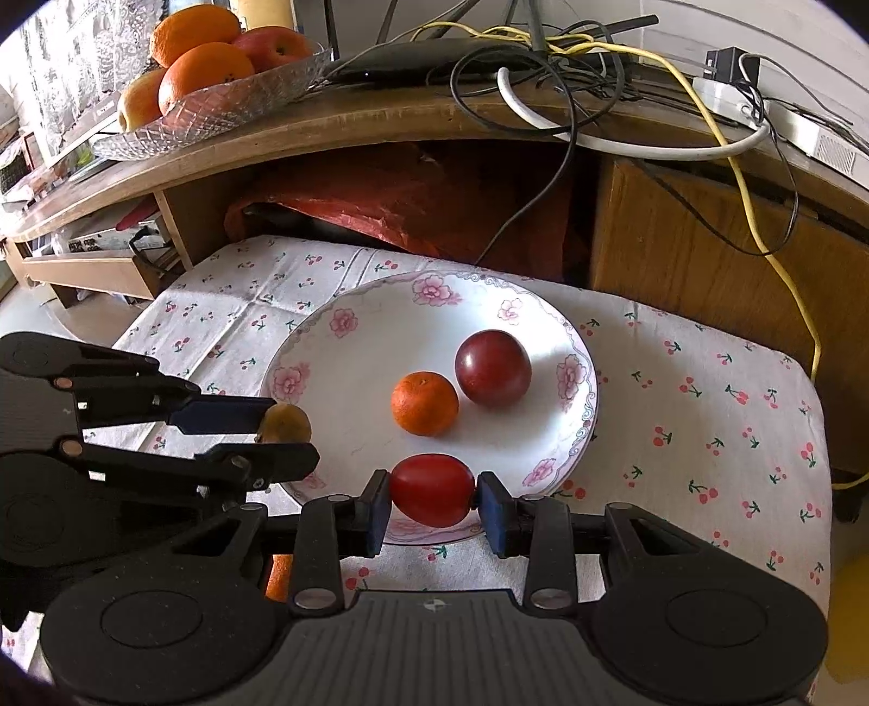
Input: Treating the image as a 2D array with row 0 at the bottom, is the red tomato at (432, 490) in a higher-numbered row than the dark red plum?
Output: no
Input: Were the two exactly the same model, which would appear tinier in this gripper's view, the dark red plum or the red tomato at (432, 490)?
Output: the dark red plum
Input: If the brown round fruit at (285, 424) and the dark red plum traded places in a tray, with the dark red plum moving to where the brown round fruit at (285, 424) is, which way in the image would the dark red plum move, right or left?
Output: left
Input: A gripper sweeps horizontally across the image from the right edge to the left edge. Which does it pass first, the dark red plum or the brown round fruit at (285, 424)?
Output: the dark red plum
